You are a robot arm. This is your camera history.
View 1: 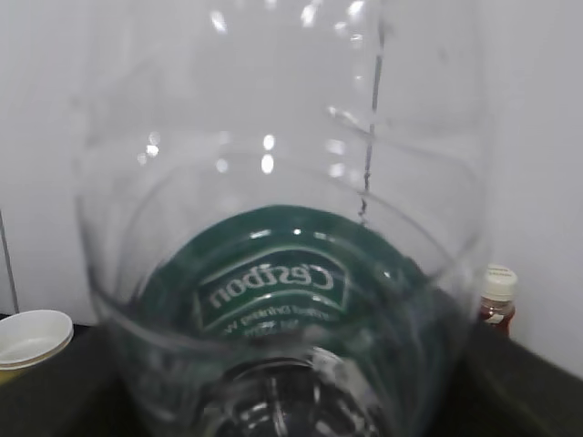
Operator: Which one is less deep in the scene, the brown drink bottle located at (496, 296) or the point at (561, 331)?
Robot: the brown drink bottle located at (496, 296)
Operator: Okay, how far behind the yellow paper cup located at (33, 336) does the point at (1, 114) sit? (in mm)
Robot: 73 mm
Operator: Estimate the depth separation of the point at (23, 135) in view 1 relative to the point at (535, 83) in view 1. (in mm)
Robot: 99 mm
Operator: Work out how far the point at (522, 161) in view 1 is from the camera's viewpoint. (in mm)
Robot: 363 mm
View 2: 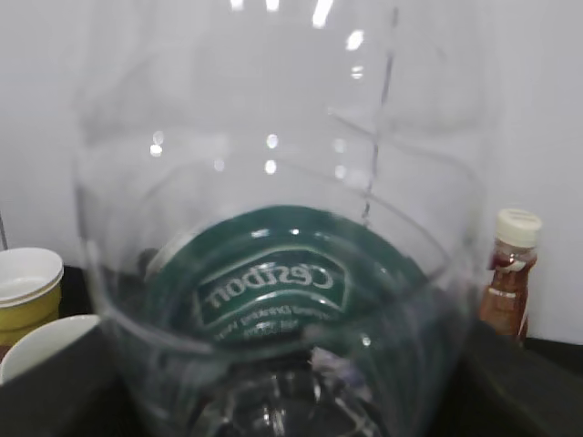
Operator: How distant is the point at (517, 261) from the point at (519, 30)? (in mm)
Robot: 164 mm
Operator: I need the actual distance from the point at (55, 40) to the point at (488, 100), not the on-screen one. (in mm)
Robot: 368 mm
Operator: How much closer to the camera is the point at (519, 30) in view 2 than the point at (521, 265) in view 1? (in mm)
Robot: 67 mm
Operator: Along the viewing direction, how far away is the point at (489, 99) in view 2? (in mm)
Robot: 351 mm
